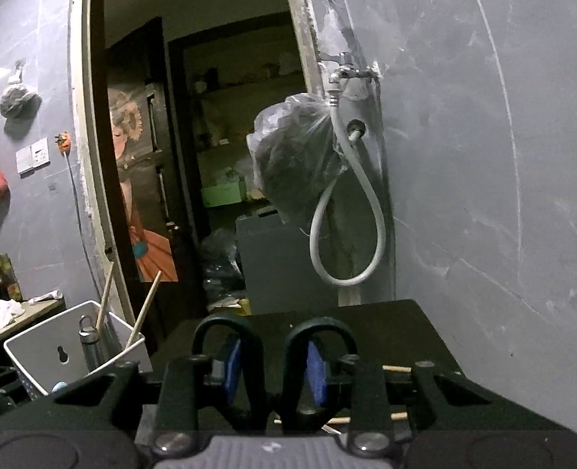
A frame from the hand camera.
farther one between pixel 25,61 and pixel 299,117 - Pixel 25,61
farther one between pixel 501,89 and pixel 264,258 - Pixel 264,258
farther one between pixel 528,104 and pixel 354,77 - Pixel 354,77
